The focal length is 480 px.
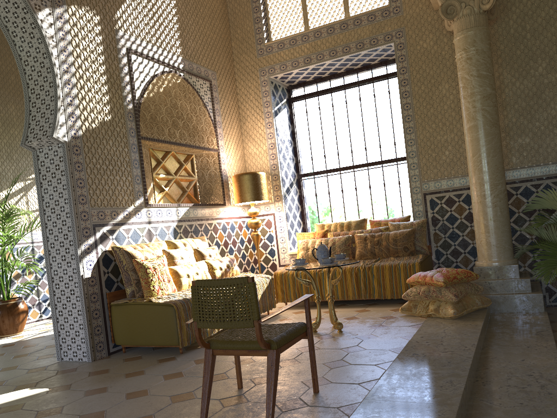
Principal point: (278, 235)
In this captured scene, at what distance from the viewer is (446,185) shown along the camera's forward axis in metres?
9.26

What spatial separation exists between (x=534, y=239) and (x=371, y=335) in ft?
13.7

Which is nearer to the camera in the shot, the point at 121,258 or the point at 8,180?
the point at 121,258

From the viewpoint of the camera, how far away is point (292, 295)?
369 inches

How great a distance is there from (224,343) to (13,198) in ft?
31.0

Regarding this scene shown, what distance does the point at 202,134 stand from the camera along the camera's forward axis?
9.72 metres

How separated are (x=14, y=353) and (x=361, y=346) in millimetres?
5847

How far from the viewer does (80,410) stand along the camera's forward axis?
4.76 m

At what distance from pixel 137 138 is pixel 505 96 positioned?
6.55 m

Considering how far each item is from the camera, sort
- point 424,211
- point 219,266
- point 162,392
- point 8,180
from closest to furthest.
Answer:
point 162,392 → point 219,266 → point 424,211 → point 8,180

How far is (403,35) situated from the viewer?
30.9ft

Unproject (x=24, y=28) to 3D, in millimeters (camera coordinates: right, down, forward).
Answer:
(-3512, -2862, 6651)

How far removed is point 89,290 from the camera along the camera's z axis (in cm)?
686

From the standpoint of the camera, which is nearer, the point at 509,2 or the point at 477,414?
the point at 477,414

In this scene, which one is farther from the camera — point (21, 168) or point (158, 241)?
point (21, 168)

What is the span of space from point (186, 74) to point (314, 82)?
3278 millimetres

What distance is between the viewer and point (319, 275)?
9100 millimetres

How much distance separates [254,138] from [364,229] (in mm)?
3336

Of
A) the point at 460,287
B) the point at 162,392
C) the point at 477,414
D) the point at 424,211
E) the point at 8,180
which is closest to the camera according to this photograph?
the point at 477,414

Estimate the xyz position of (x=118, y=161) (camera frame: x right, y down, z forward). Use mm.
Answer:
(-2527, -1179, 7623)

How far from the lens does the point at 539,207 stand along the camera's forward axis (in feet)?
25.3

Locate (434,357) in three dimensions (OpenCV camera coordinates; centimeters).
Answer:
(168, 131, 518)

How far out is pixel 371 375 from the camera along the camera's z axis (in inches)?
189
